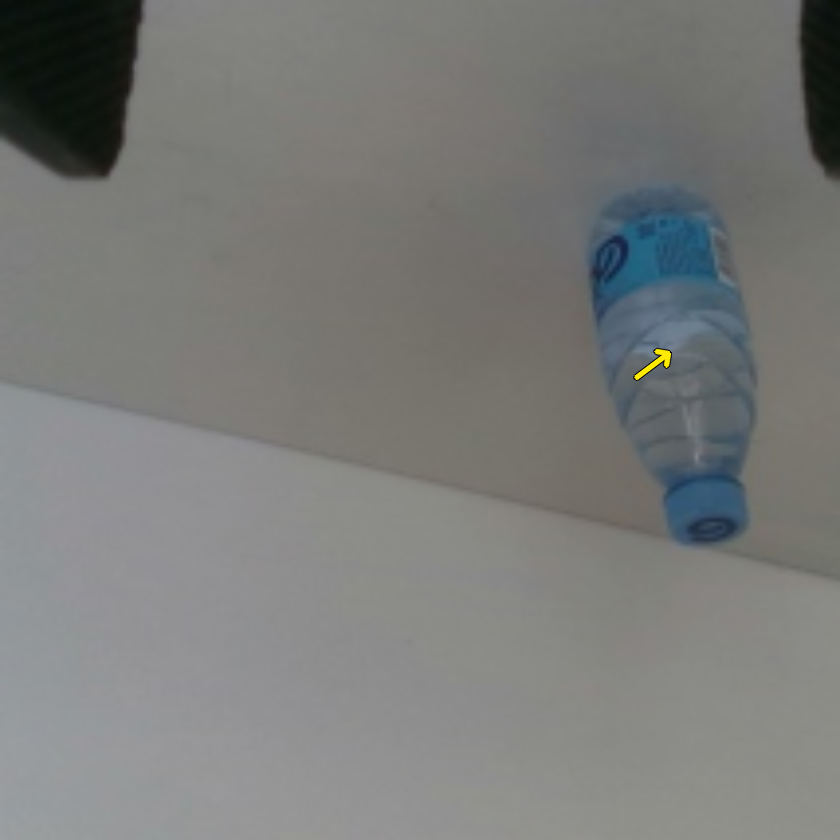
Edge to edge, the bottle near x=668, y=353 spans 63 millimeters.
